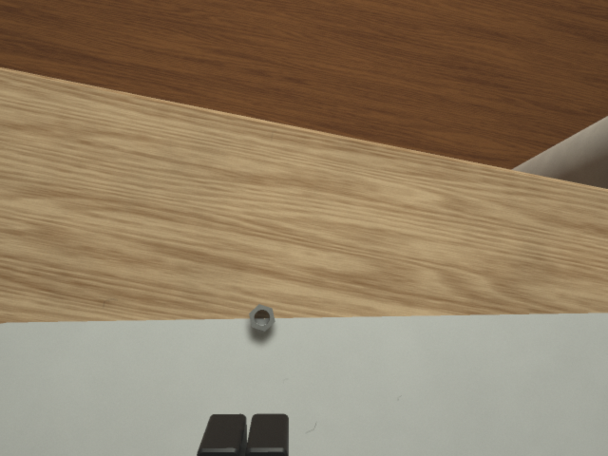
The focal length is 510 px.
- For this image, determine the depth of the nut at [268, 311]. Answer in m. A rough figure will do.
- Depth: 0.20 metres.
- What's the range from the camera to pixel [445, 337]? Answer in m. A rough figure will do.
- That's 0.22 metres.
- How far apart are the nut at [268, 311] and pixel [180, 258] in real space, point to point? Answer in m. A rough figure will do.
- Close to 0.04 metres.
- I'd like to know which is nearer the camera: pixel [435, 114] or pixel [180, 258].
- Pixel [180, 258], by the look of it.
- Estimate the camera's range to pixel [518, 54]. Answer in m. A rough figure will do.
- Approximately 1.06 metres.
